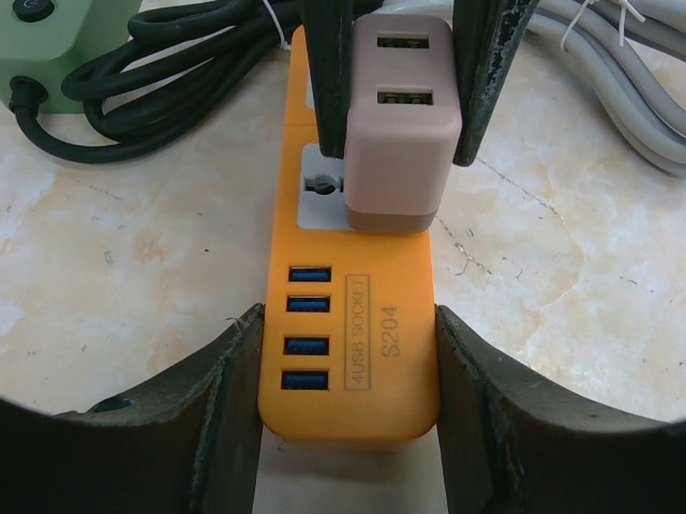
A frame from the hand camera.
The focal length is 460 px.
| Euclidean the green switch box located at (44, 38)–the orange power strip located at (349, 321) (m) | 0.172 |
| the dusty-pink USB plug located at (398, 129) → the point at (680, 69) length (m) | 0.203 |
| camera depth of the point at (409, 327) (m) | 0.128 |
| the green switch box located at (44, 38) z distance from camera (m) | 0.187 |
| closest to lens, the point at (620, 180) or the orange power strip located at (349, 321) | orange power strip located at (349, 321) |
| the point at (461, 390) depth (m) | 0.106 |
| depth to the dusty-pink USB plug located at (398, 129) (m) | 0.101 |
